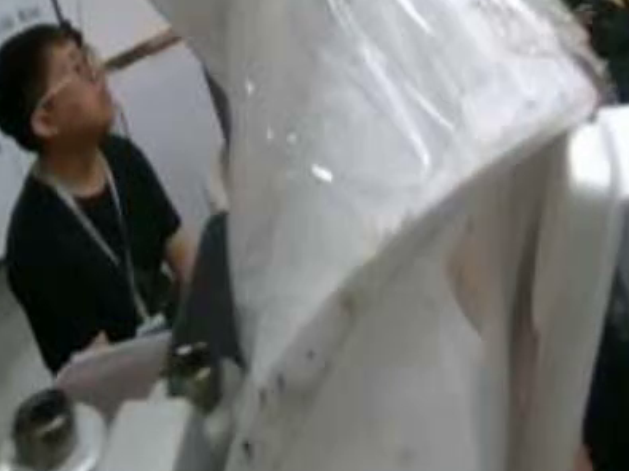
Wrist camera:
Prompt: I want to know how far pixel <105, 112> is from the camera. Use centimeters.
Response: 183.0 centimeters

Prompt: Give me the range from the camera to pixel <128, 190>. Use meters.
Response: 1.958 meters

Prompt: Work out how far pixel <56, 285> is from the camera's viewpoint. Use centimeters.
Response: 174.4 centimeters

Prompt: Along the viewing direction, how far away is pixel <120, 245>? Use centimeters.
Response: 189.2 centimeters

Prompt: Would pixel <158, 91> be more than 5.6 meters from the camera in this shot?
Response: no

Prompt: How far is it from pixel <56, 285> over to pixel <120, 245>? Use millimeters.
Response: 190 millimeters

